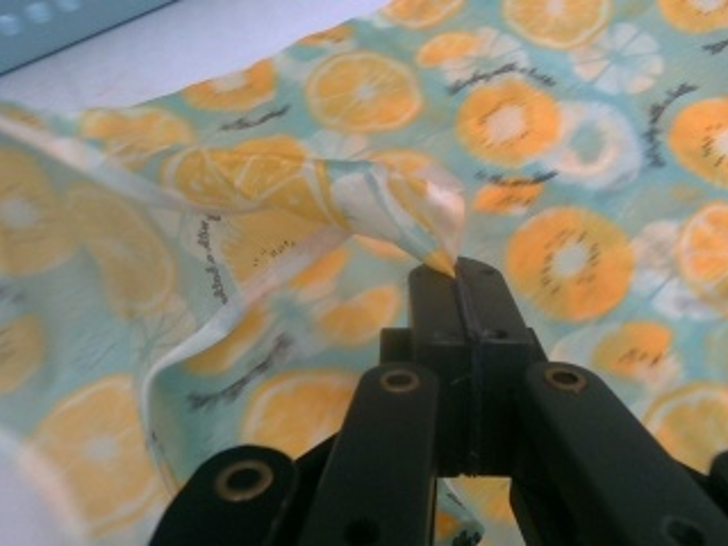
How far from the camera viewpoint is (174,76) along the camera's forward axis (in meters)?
0.257

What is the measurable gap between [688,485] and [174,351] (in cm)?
17.0

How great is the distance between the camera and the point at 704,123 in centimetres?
20.2

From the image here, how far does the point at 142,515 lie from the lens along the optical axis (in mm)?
164

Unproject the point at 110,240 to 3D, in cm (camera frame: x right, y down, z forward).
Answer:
(-10.1, -1.3, 20.7)

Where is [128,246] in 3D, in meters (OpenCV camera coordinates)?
(-0.093, -0.010, 0.204)

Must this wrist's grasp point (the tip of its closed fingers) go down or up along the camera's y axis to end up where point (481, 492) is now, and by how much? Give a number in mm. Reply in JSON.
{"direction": "down", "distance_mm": 62}

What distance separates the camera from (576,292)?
18.0 centimetres

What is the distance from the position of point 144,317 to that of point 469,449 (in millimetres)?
152

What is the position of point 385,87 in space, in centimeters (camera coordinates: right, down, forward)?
(1.1, -8.7, 23.1)

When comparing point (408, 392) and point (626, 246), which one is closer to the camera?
point (408, 392)

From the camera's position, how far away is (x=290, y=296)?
19.2 centimetres

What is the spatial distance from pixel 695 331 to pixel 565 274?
0.162 ft

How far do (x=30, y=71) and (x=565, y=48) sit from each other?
0.890ft

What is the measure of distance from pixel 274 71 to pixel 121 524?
0.649ft

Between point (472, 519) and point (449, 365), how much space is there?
0.289ft

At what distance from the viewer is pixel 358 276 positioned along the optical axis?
0.189m

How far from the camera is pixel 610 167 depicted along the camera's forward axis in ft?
0.657

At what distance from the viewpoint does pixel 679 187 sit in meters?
0.193

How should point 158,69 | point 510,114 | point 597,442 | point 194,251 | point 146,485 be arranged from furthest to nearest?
point 158,69 > point 510,114 > point 194,251 > point 146,485 > point 597,442

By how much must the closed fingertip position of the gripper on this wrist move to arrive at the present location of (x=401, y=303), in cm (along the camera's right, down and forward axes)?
(-0.4, 0.5, 7.0)

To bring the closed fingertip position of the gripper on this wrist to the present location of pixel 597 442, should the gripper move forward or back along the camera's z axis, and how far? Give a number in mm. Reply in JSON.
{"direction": "back", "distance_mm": 54}

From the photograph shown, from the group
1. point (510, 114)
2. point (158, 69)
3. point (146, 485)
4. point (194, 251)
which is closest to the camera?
point (146, 485)

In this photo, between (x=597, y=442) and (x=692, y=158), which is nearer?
(x=597, y=442)

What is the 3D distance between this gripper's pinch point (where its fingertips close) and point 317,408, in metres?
0.078

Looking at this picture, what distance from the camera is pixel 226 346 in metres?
0.185

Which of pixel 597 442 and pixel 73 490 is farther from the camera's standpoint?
pixel 73 490
